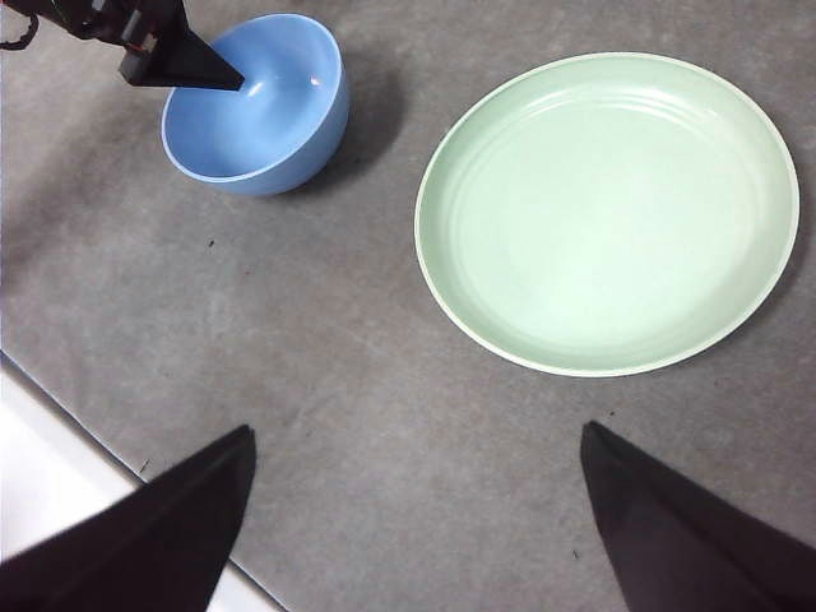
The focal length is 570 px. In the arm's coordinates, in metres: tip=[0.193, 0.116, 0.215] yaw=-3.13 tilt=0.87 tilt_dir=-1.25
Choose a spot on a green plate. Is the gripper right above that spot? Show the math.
Green plate: pixel (607, 207)
Spot straight below the gripper: (546, 524)
Error right in the image ≈ 0.051 m
Error up in the image ≈ 0.172 m
Image right, in the arm's axes = (cos(yaw), sin(yaw)) = (cos(-3.13), sin(-3.13)) = (-1.000, -0.012)
Image up, in the arm's axes = (-sin(yaw), cos(yaw)) = (0.012, -1.000)
Move = error right × image right + error up × image up = 0.051 × (-1.000, -0.012) + 0.172 × (0.012, -1.000) = (-0.049, -0.173) m
New position = tip + move = (0.193, 0.116) + (-0.049, -0.173) = (0.144, -0.057) m
Length of the move = √((-0.049)² + (-0.173)²) = 0.180 m
Lined up (within 0.02 m)? 0.180 ≥ 0.02, so no
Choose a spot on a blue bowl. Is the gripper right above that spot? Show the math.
Blue bowl: pixel (259, 139)
Spot straight below the gripper: (546, 524)
Error right in the image ≈ -0.187 m
Error up in the image ≈ 0.272 m
Image right, in the arm's axes = (cos(yaw), sin(yaw)) = (cos(-3.13), sin(-3.13)) = (-1.000, -0.012)
Image up, in the arm's axes = (-sin(yaw), cos(yaw)) = (0.012, -1.000)
Move = error right × image right + error up × image up = -0.187 × (-1.000, -0.012) + 0.272 × (0.012, -1.000) = (0.190, -0.270) m
New position = tip + move = (0.193, 0.116) + (0.190, -0.270) = (0.383, -0.154) m
Length of the move = √(0.190² + (-0.270)²) = 0.330 m
Lined up (within 0.02 m)? 0.330 ≥ 0.02, so no
